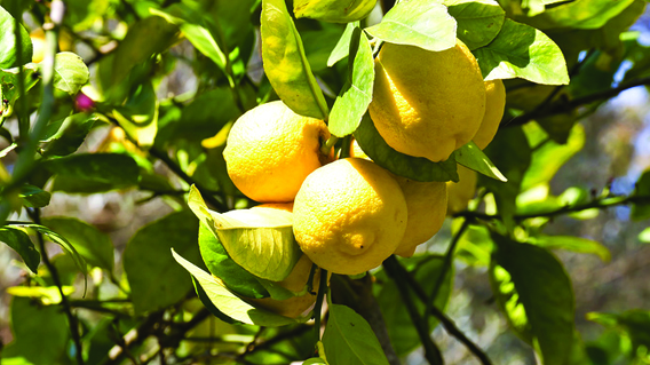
width of the cluster of lemon at <353, 182> in scene	0.147 meters
the ripe yellow lemon at <427, 100> width (real)	0.066 meters
Euclidean the ripe yellow lemon at <427, 100>–the cluster of lemon at <353, 182>	0.060 meters
camera-to-cluster of lemon at <353, 182> distance	0.528 meters
